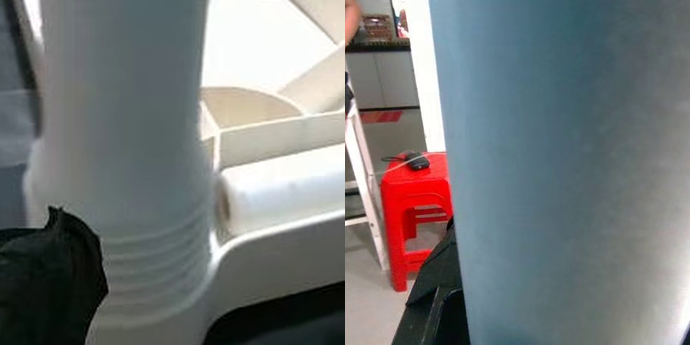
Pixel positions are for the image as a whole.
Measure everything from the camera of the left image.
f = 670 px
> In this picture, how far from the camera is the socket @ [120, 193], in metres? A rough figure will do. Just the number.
0.15
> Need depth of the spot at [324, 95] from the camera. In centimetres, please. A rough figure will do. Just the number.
28
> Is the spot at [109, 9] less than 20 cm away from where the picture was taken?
yes
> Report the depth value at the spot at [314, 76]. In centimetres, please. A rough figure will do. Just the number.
27
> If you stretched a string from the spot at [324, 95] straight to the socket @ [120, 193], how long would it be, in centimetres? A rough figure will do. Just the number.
16
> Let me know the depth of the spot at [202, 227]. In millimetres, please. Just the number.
165
